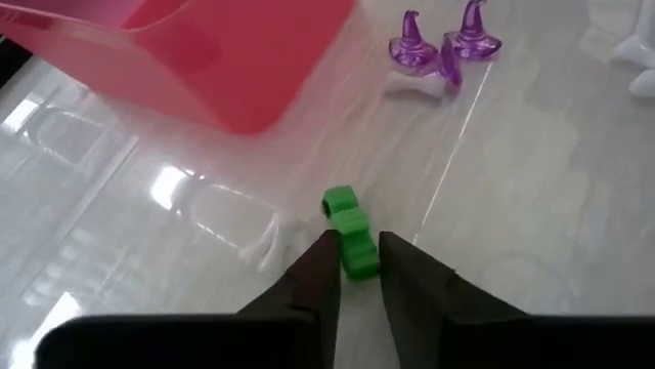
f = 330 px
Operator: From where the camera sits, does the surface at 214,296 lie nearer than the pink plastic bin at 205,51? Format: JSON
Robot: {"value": false}
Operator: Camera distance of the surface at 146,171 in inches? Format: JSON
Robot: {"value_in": 6.5}
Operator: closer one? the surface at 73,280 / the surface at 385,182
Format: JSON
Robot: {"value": "surface at 385,182"}
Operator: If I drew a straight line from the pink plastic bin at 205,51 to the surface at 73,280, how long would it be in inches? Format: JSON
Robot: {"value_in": 4.8}
